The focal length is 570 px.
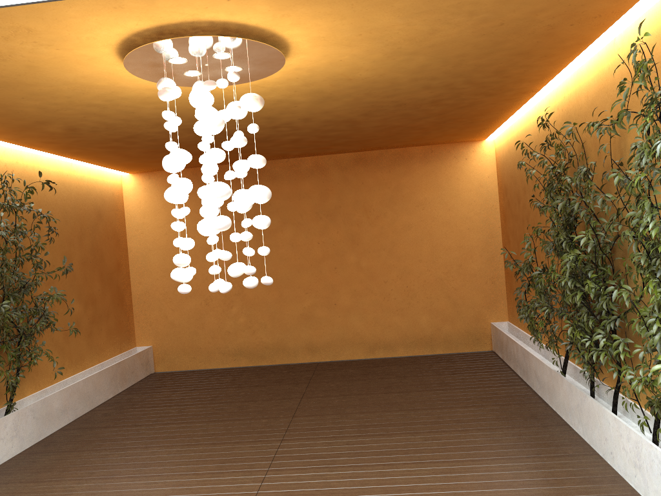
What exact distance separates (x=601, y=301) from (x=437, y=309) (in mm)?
4320

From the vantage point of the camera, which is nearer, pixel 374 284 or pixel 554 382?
pixel 554 382

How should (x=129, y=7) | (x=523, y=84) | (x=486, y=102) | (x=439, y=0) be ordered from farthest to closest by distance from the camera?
(x=486, y=102), (x=523, y=84), (x=439, y=0), (x=129, y=7)

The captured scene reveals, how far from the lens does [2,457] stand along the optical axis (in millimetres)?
5122

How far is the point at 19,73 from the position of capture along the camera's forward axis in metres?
3.72

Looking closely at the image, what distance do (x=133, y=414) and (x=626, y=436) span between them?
4920mm

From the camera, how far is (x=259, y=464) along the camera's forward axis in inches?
181

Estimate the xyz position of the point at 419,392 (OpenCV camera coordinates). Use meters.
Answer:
(0.97, 1.59, 6.28)

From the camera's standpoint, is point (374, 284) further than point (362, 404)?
Yes

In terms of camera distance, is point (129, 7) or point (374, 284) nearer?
point (129, 7)

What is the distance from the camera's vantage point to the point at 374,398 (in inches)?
244

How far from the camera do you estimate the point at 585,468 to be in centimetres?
402

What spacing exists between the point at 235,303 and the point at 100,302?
6.15 ft

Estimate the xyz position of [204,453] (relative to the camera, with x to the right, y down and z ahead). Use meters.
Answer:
(-1.09, 1.77, 4.95)

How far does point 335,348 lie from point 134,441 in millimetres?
3547

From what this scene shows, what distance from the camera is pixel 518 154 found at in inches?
270

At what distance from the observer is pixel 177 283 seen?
28.1 ft

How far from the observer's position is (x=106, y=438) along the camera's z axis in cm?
559

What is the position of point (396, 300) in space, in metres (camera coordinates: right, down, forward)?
(0.95, 0.76, 8.29)

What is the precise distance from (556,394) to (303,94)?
352 cm

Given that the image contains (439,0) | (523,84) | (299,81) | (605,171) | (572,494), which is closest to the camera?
(439,0)

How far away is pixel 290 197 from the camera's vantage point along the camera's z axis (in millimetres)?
8384

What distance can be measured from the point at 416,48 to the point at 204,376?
566cm
